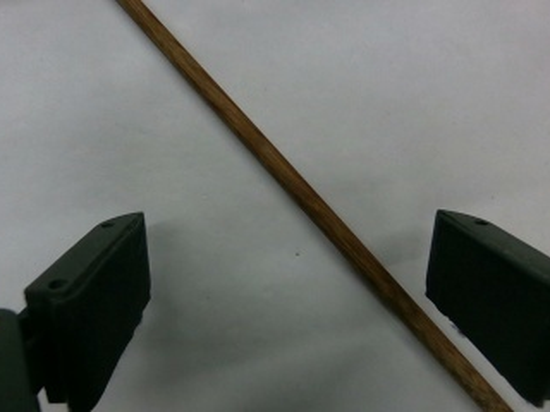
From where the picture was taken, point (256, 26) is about 10.9 centimetres away.
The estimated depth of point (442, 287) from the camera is 8.9 centimetres.
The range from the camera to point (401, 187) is 11.4 centimetres.
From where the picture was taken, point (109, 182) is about 10.5 centimetres away.
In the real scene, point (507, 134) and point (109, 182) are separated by 12.1 centimetres, point to point.
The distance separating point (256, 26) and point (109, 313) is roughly 8.7 centimetres.
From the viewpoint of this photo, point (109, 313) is 6.9 centimetres away.
